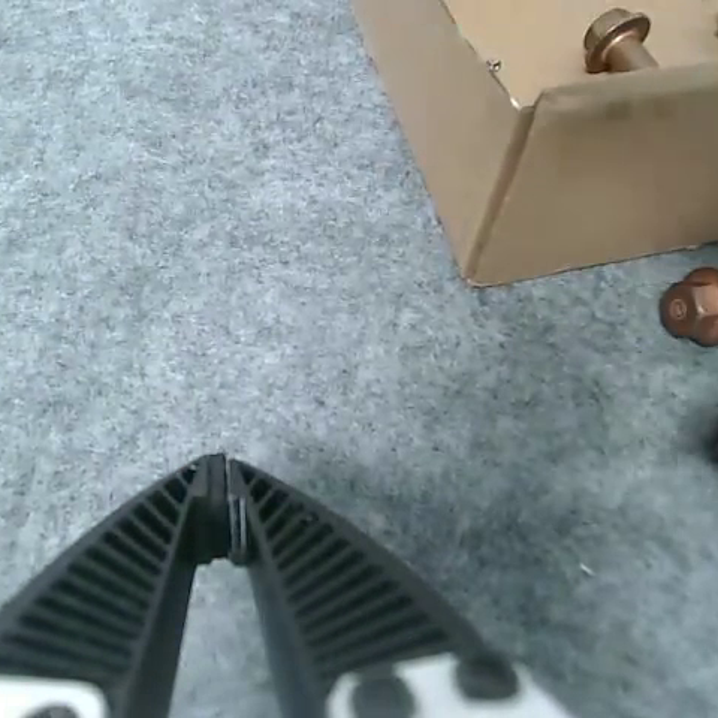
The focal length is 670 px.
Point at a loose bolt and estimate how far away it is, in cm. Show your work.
Pixel: (700, 304)
Edges: (703, 267), (703, 346)
Span in the image = 346 − 267 = 79 px
Actual span ≈ 2.1 cm
Depth = focal length × actual span / span in the image = 670 × 2.1 / 79 = 17.8 cm
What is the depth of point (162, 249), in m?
0.20
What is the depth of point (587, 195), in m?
0.17
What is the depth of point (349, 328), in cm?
19.0
